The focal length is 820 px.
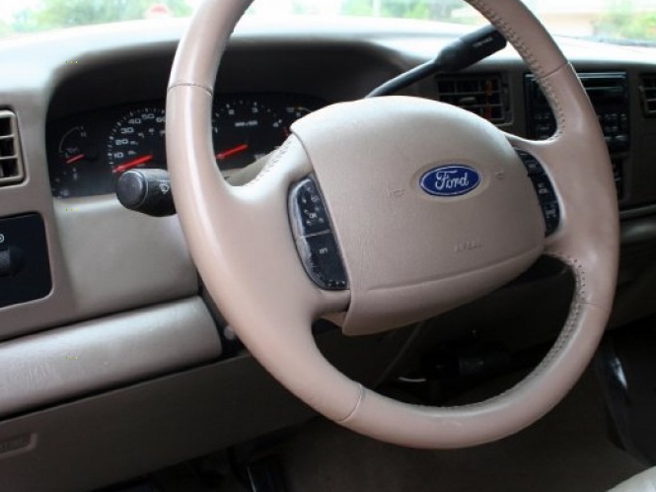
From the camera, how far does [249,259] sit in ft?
2.85

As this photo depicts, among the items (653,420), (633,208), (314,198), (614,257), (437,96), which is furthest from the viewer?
(653,420)

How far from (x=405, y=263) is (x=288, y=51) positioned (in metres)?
0.56

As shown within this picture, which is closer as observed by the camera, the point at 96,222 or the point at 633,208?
the point at 96,222

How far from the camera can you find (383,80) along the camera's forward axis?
1443 millimetres

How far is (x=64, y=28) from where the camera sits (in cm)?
129

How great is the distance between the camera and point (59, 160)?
125 centimetres

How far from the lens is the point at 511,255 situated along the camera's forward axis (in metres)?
1.05

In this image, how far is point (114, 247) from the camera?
1210 mm

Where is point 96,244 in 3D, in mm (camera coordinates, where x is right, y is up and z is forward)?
(-330, 3, 1196)

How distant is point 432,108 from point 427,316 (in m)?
0.27

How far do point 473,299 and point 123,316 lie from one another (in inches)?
20.2

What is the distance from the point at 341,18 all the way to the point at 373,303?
30.2 inches

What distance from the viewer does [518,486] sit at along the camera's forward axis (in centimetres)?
194

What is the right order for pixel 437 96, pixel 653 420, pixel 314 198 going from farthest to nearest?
1. pixel 653 420
2. pixel 437 96
3. pixel 314 198

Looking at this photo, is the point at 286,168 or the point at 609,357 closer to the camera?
the point at 286,168

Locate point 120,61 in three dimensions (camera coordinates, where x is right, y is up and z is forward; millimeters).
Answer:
(-302, 270, 1223)

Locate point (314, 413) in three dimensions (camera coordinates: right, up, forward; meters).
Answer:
(-0.02, -0.31, 1.52)

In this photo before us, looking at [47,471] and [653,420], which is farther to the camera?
[653,420]

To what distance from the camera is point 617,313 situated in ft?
6.61

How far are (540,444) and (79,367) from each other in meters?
1.28

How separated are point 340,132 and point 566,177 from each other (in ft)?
1.24

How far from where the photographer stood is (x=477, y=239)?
1.01m
